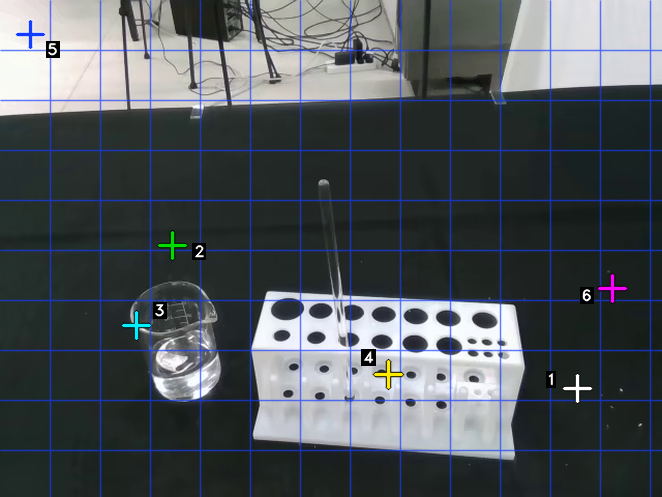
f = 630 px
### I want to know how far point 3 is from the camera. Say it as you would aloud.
Twenty-one inches

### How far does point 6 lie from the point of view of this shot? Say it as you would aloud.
Twenty-eight inches

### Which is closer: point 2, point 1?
Point 1

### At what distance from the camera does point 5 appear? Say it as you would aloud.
One hundred twenty-four inches

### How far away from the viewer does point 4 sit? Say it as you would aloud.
Twenty-one inches

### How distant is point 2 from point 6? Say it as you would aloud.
Twenty inches

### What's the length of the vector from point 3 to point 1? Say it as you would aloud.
Sixteen inches

